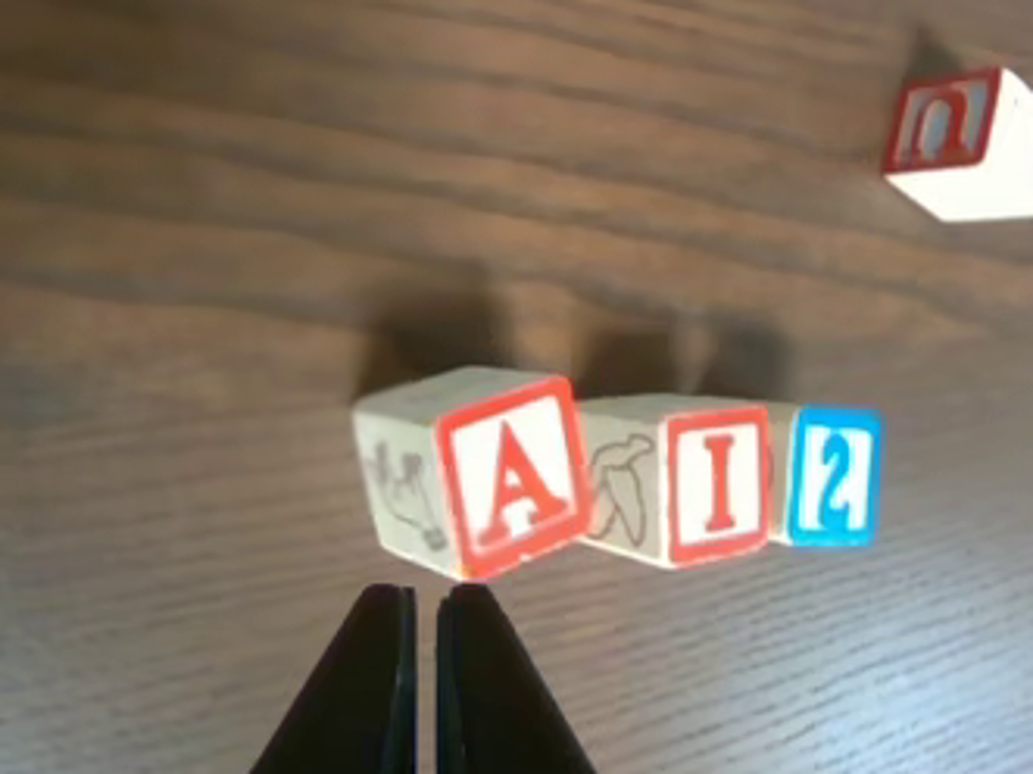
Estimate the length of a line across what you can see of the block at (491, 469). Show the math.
Real size ≈ 4.1 cm
Opposite edges: (368, 496), (582, 450)
Apparent size = √((582 − 368)² + (496 − 450)²) = 219 px
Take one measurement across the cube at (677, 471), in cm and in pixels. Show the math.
Real size ≈ 3.3 cm
Opposite edges: (677, 397), (677, 566)
Apparent size = 566 − 397 = 169 px
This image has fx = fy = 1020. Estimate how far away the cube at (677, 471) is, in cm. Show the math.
Distance = focal length × real size / apparent size = 1020 × 3.3 / 169 = 19.9 cm
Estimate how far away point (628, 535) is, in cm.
20.3
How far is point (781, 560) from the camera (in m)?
0.258
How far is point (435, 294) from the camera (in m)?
0.205
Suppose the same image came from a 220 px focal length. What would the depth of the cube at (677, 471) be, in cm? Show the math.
Distance = focal length × real size / apparent size = 220 × 3.3 / 169 = 4.3 cm
